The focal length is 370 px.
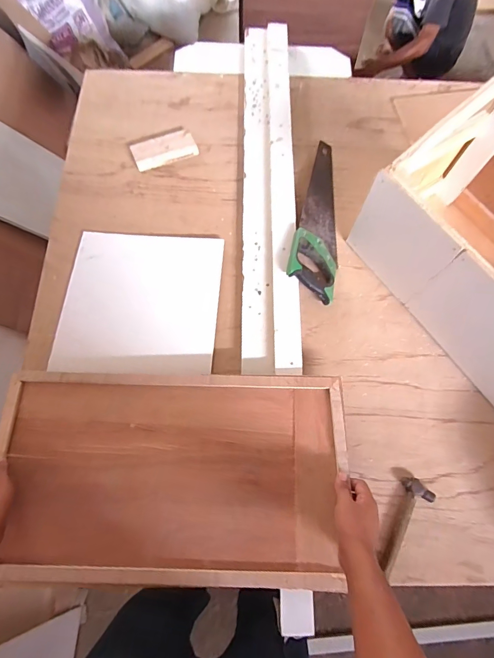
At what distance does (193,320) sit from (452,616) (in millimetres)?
1312

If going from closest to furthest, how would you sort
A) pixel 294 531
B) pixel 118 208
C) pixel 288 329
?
pixel 294 531, pixel 288 329, pixel 118 208

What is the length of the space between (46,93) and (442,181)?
1.454 metres

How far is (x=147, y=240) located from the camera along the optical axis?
811 millimetres

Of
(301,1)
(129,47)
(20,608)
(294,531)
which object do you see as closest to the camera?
(294,531)

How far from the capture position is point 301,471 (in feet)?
2.080

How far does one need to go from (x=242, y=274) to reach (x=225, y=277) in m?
0.037

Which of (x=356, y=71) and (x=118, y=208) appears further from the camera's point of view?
(x=356, y=71)

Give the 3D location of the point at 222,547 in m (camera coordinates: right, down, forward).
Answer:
(-0.040, 0.353, 0.592)

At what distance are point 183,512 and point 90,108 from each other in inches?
37.72

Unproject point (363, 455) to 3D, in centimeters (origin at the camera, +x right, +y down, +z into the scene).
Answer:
(22.0, 24.0, 69.0)

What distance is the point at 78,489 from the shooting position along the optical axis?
0.601 meters

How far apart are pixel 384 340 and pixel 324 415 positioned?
0.220 m

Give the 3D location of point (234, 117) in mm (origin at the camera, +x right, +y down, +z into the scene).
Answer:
(-31, -536, 925)

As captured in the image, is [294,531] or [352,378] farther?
[352,378]

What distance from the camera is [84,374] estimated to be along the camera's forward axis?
0.691 m

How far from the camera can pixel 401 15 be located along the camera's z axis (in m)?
1.512

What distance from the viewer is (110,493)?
0.603 m

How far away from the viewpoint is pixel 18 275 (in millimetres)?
1195

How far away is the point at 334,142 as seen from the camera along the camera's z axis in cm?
92.1

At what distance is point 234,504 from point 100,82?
1048 mm

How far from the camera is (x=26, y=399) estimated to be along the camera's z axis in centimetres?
66.9

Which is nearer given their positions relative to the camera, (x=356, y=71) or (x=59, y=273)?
(x=59, y=273)
